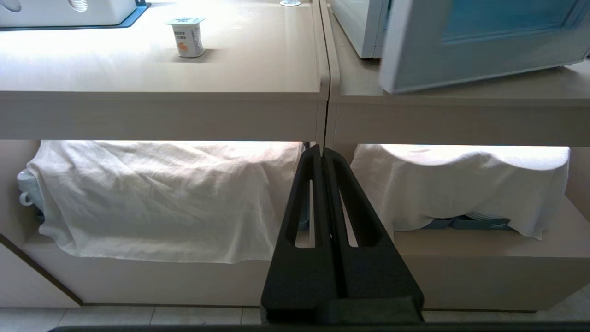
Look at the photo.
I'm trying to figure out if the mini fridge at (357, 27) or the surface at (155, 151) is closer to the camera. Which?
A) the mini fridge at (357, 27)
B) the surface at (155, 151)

A)

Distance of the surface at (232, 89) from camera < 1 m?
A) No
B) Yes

B)

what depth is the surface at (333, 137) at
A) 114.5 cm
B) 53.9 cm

B)

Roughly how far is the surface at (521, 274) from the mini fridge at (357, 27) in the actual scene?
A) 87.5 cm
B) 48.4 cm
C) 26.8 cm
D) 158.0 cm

A)

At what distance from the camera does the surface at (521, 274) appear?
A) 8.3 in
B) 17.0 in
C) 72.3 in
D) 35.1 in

D)

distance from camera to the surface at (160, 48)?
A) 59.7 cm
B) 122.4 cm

A)

